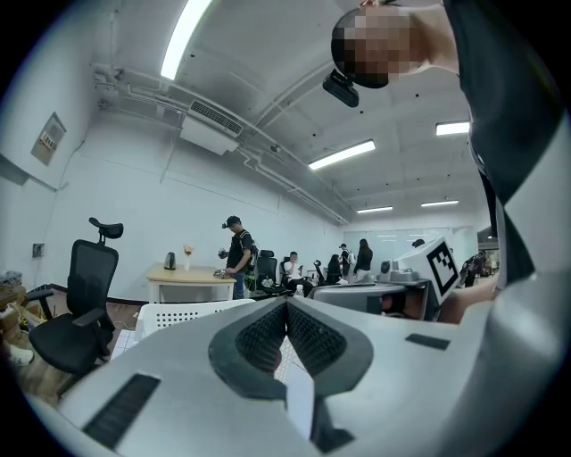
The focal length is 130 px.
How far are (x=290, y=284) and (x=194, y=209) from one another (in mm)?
2513

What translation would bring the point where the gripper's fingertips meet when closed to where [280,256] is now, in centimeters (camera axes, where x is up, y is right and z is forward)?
(-65.1, -12.8, 336.3)

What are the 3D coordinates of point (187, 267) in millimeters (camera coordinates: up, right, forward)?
(-524, -1353, 1604)

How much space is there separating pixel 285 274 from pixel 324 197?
3.004 metres

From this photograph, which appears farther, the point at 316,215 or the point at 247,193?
the point at 316,215

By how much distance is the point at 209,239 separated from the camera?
7.501 ft

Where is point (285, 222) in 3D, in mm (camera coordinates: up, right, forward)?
(193, 20, 3696)

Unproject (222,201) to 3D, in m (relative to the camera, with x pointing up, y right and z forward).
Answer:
(0.564, -1.238, 2.501)

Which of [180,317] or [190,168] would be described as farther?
[190,168]

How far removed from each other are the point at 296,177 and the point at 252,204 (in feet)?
5.188

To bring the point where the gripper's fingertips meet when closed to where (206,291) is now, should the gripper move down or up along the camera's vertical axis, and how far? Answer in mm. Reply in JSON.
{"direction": "down", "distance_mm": 1126}

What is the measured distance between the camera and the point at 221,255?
6.372 ft

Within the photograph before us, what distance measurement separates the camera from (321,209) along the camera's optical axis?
4.475 metres

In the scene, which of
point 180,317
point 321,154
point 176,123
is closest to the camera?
point 180,317

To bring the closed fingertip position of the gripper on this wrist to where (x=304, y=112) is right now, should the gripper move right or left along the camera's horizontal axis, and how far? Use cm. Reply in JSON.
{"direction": "right", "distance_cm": 35.0}

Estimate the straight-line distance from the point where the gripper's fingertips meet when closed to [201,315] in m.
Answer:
0.399

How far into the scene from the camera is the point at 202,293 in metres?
2.167

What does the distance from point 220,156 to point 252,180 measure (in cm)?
89.4

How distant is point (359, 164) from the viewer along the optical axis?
324.8 cm

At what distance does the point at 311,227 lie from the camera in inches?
178.35

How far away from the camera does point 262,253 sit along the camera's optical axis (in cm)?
306.2

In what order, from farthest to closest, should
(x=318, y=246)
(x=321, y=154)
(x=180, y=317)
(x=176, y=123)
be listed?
(x=318, y=246) → (x=321, y=154) → (x=176, y=123) → (x=180, y=317)

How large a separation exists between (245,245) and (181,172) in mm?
1799

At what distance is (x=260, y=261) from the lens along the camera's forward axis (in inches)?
119.02

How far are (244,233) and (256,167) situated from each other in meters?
1.472

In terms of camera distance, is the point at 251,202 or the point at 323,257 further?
the point at 323,257

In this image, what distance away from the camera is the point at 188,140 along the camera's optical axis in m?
1.826
